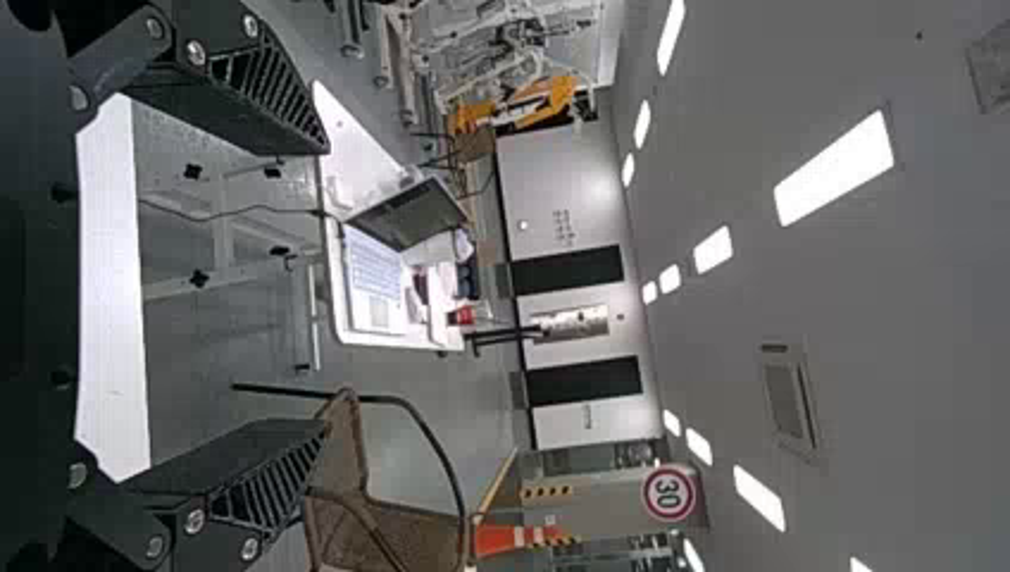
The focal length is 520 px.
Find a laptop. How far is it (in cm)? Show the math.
Pixel: (372, 265)
Endpoints: (372, 240), (377, 333)
Span in the image = sqrt((377 - 372)^2 + (333 - 240)^2) = 93 px
Physical span: about 23.5 cm
Depth = focal length * physical span / span in the image = 520 * 23.5 / 93 = 131.4 cm
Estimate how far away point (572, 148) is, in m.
8.576
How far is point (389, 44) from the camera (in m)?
4.229
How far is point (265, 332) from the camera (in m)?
2.003
